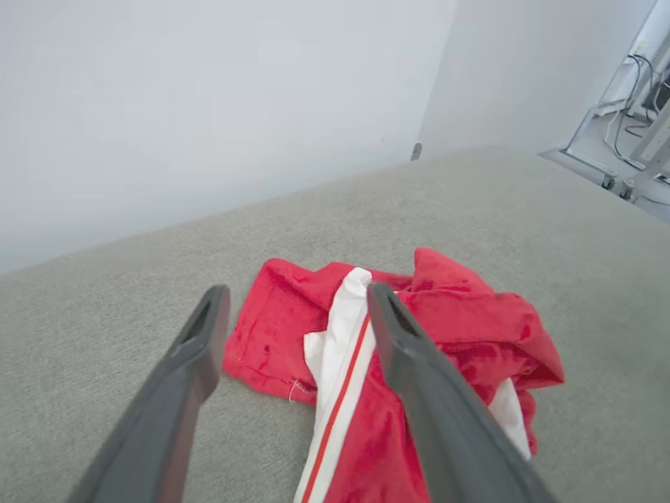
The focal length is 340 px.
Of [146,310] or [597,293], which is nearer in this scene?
[146,310]

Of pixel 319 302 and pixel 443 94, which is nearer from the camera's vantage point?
pixel 319 302

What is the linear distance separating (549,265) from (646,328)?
0.104 m

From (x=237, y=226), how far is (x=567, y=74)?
3.818ft

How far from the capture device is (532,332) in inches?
8.32

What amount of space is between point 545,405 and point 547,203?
0.334m

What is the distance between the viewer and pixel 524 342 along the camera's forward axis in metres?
0.209

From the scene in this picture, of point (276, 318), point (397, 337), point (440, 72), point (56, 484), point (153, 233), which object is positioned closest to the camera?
point (397, 337)

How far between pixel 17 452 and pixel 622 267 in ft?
1.955

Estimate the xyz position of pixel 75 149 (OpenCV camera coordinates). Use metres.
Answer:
(-0.302, -0.119, 0.362)

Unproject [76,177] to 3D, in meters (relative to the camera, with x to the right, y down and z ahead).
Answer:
(-0.314, -0.090, 0.379)

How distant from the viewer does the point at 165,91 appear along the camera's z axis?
1.280 feet

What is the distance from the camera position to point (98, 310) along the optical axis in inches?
11.08

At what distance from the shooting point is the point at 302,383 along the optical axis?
0.823 ft

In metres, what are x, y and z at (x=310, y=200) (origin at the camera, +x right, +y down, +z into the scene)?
(-0.033, -0.069, 0.456)

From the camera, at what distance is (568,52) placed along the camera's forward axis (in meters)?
0.984

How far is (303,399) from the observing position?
0.799 ft

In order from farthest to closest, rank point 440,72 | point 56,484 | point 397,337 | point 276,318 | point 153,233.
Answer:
point 440,72 > point 153,233 > point 276,318 > point 56,484 > point 397,337

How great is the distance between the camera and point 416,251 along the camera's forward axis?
0.284m

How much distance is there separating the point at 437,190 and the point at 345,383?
364mm

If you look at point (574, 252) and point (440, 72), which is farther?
point (440, 72)

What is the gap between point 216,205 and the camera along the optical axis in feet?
1.729

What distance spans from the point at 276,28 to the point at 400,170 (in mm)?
272
